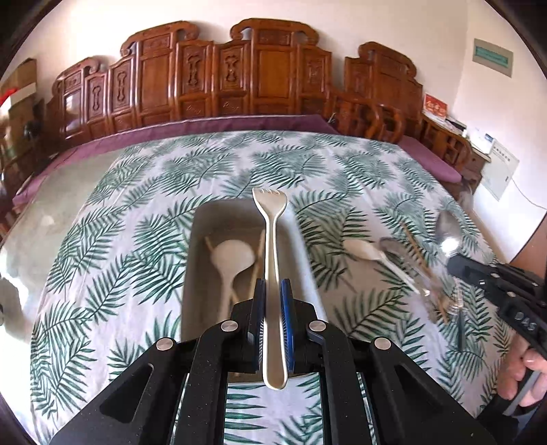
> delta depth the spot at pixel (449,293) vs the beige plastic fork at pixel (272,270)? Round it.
0.10 m.
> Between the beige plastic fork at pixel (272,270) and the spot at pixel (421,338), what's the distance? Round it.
0.23 m.
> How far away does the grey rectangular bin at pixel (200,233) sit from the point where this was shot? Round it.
0.25 m.
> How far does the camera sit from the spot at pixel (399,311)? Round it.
0.22 m.
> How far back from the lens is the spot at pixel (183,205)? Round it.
0.33 m.
